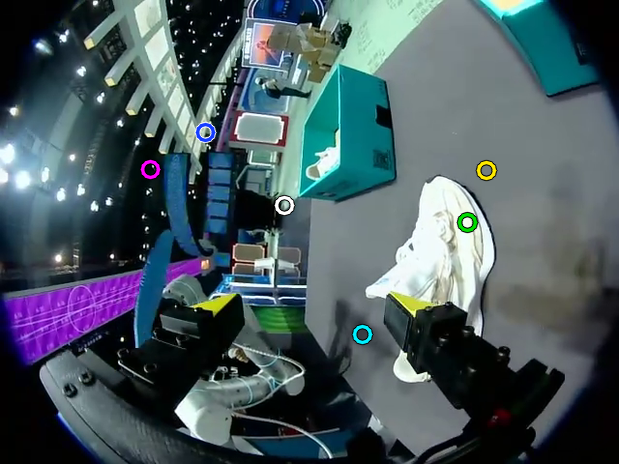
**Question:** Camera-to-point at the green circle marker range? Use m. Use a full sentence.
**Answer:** The image puts the point at the green circle marker at a depth of 0.20m.

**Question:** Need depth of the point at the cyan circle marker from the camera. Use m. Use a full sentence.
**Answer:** The point at the cyan circle marker appears at a camera distance of 0.48m.

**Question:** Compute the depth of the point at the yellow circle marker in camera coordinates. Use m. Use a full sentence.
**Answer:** The distance from the camera to the point at the yellow circle marker is 0.21m.

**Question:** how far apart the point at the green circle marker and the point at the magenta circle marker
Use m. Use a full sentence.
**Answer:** A straight line from the point at the green circle marker to the point at the magenta circle marker would be 7.67m long.

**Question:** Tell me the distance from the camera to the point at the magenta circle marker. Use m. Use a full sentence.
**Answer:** The estimated depth of the point at the magenta circle marker from the camera is 5.09m.

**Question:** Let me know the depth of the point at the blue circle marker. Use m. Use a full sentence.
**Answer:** The depth of the point at the blue circle marker is 6.99m.

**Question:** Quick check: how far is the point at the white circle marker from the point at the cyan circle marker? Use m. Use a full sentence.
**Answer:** The 3D distance between the point at the white circle marker and the point at the cyan circle marker comes to 6.03m.

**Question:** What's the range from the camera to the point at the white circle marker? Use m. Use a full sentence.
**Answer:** The distance between the lens and the point at the white circle marker is 6.37m.

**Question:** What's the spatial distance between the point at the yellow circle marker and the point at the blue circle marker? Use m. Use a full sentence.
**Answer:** Between the point at the yellow circle marker and the point at the blue circle marker, the distance is 8.97m.

